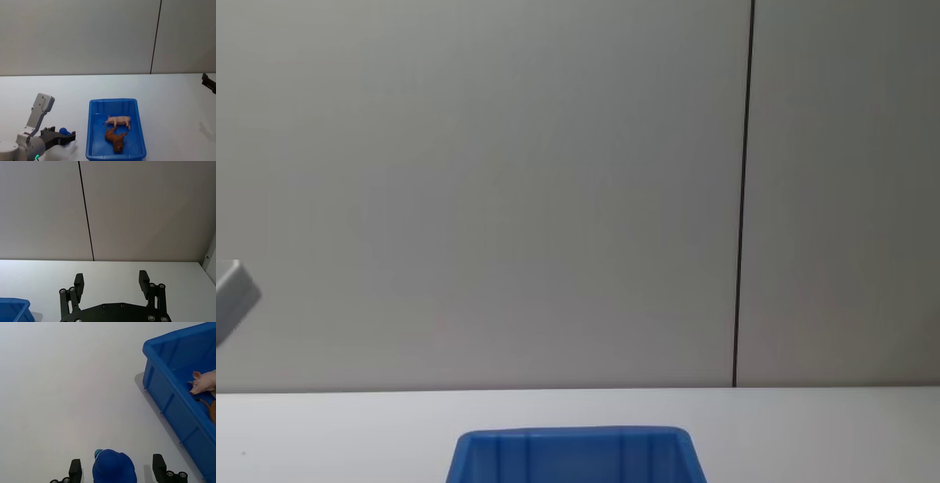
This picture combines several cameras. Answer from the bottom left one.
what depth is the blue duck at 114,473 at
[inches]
6.4in
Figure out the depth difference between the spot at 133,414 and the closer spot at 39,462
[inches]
1.7in
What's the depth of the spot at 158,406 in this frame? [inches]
9.7in
